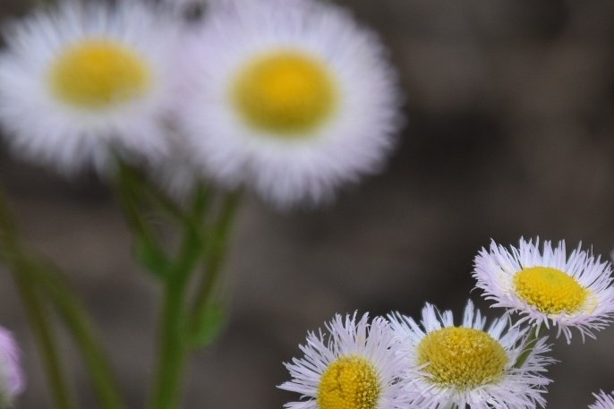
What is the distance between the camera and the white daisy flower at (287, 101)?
Around 0.18 m.
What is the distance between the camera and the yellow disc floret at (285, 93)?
Around 0.18 m.
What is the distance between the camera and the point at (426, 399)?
Around 0.24 m.
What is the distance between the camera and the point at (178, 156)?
Around 0.18 m.
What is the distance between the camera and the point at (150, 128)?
Around 0.17 m.
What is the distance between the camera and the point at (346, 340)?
Around 0.25 m.
